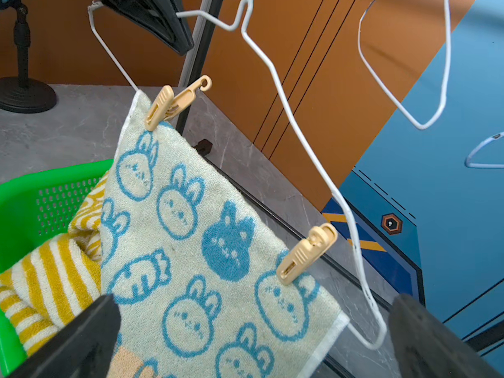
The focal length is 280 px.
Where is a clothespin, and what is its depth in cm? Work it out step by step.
Location: (322, 237)
Opposite edges: (279, 279), (332, 225)
Apparent size = sqrt((332 - 279)^2 + (279 - 225)^2) = 76 px
True size: about 5.5 cm
Distance = focal length * true size / apparent size = 280 * 5.5 / 76 = 20.3 cm
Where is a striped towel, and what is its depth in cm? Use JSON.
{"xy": [49, 287], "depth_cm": 24.5}
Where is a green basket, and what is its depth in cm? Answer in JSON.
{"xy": [24, 213], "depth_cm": 35.1}
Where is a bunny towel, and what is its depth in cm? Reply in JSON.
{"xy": [228, 337], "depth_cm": 23.0}
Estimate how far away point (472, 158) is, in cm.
51.6
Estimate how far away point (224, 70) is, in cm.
89.3
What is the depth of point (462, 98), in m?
0.513
